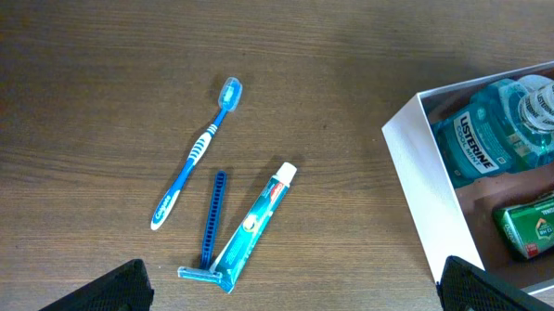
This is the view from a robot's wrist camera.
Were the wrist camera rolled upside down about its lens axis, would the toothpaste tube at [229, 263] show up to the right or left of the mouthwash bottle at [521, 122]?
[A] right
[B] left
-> A
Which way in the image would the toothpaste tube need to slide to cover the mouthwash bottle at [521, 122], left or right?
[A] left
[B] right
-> B
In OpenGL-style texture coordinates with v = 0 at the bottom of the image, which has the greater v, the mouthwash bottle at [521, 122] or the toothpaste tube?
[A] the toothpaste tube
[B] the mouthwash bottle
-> B
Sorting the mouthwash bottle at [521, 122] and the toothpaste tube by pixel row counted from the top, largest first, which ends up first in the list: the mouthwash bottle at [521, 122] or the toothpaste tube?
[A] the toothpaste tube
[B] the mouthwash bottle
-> A
